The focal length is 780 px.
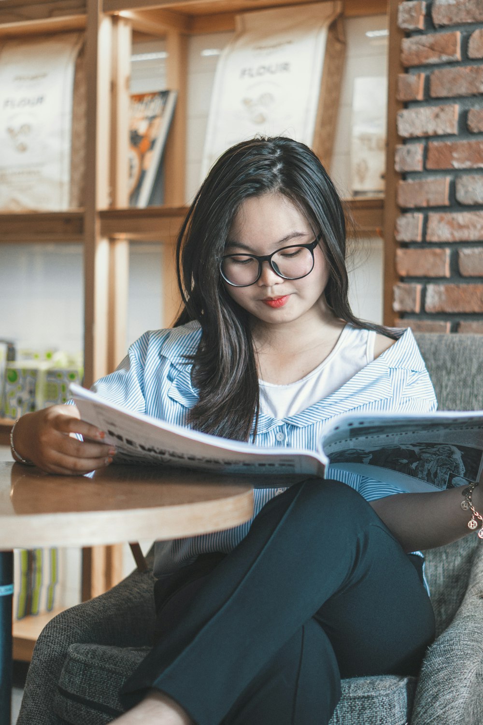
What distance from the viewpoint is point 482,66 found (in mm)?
1676

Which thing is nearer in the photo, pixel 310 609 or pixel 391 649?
pixel 310 609

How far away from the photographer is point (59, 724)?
3.81 feet

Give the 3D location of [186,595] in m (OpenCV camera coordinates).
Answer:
(-0.08, 0.33, 1.10)

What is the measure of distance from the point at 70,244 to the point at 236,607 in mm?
1775

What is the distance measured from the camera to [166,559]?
4.07 feet

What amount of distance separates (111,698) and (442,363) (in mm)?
811

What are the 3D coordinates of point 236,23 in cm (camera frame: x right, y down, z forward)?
(-1, -93, 214)

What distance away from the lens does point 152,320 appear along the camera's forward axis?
2359mm

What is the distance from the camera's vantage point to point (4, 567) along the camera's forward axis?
0.94m

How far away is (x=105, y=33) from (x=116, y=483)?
5.39 feet

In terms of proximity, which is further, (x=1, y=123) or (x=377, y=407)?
(x=1, y=123)

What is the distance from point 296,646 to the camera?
2.89 feet

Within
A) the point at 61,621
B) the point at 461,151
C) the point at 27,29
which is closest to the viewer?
the point at 61,621

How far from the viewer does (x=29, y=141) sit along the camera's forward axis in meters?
2.34

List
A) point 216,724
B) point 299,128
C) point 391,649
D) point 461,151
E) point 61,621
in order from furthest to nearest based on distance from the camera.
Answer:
point 299,128 → point 461,151 → point 61,621 → point 391,649 → point 216,724

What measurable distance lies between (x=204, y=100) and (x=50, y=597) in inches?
62.6

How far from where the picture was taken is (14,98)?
7.78 ft

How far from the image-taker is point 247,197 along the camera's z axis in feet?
4.04

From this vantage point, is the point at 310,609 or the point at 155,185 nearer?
the point at 310,609

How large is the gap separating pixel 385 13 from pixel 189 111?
606mm

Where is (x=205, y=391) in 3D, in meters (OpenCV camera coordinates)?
(-0.06, 0.05, 1.27)

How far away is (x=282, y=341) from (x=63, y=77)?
1.36m
